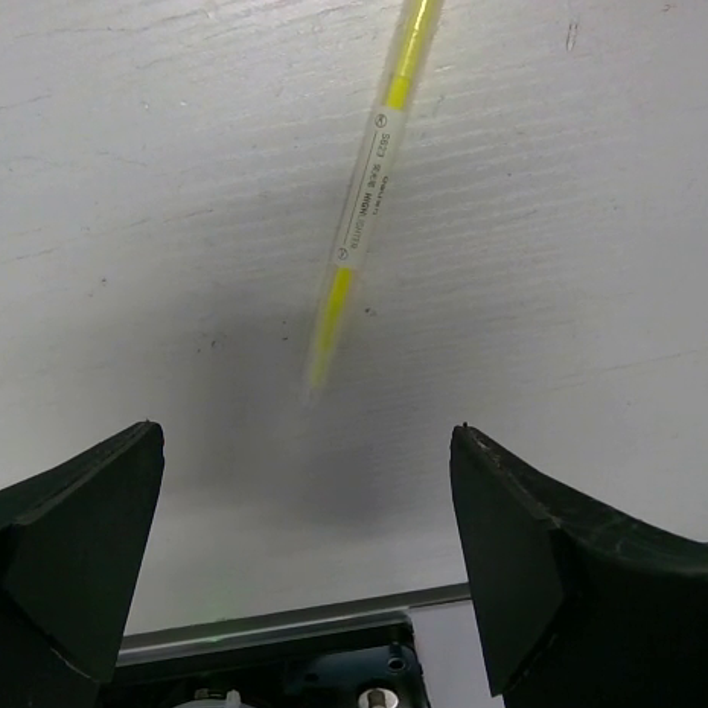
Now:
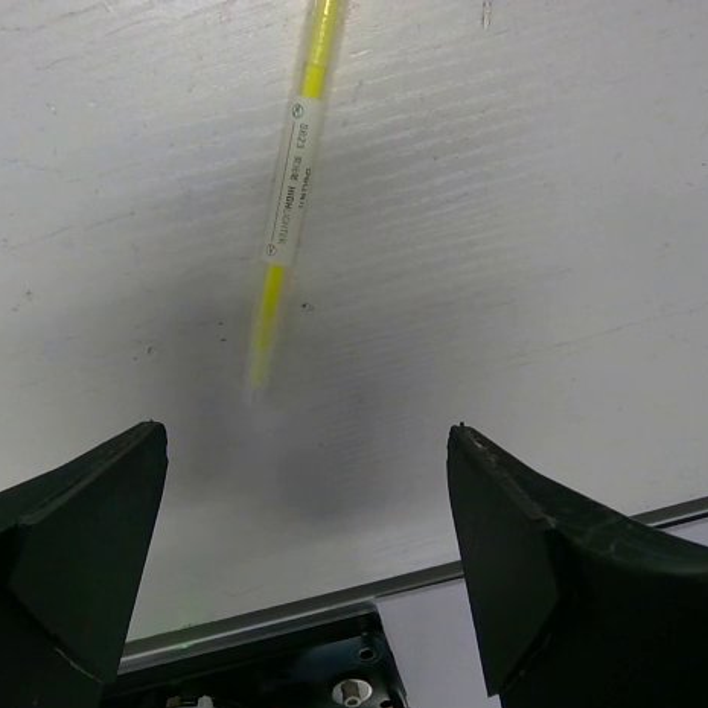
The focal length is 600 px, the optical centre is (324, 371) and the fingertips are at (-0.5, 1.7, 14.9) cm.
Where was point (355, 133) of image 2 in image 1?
[433, 145]
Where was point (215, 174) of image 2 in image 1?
[294, 177]
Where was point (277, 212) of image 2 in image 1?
[352, 217]
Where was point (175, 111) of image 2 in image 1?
[262, 115]
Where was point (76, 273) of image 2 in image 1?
[151, 264]
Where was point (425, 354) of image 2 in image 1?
[483, 366]
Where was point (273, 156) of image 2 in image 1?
[351, 163]
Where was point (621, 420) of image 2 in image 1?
[677, 449]
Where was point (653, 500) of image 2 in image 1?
[705, 532]
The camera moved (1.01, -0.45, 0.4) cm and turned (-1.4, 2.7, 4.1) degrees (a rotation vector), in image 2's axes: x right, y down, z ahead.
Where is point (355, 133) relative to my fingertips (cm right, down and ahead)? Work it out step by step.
Match in image 1: (433, 145)
Lens distortion: small
With the camera's turn undone = (433, 145) rotated by (1.4, -2.7, -4.1) degrees = (388, 123)
Disparity in x = 388 - 355 = 33 px
Pixels from centre = 388 - 324 = 64 px
Depth = (focal length * move right - pixels from centre * move ahead) / disparity = (600 * 1.01 - 64 * 0.4) / 33 = (606 - 25.6) / 33 = 580.4 / 33 = 17.6 cm
Right of the camera = (x - centre x) * depth / focal length = (355 - 324) * 17.6 / 600 = 0.9 cm
Down from the camera = (y - centre y) * depth / focal length = (133 - 371) * 17.6 / 600 = -7.0 cm
From the fingertips = (right, down, depth) - fingertips = (0.9, -7.0, 17.6) - (-0.5, 1.7, 14.9) = (1.4, -8.7, 2.7) cm
Would closing now pinch that exact spot? no
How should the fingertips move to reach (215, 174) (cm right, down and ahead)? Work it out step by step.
Match in image 1: (294, 177)
Lens distortion: small
With the camera's turn undone = (294, 177) rotated by (1.4, -2.7, -4.1) degrees = (251, 164)
Disparity in x = 251 - 215 = 36 px
Pixels from centre = 251 - 324 = -73 px
Depth = (focal length * move right - pixels from centre * move ahead) / disparity = (600 * 1.01 - (-73) * 0.4) / 36 = (606 - (-29.2)) / 36 = 635.2 / 36 = 17.6 cm
Right of the camera = (x - centre x) * depth / focal length = (215 - 324) * 17.6 / 600 = -3.2 cm
Down from the camera = (y - centre y) * depth / focal length = (174 - 371) * 17.6 / 600 = -5.8 cm
From the fingertips = (right, down, depth) - fingertips = (-3.2, -5.8, 17.6) - (-0.5, 1.7, 14.9) = (-2.7, -7.5, 2.7) cm
Would closing now pinch that exact spot? no
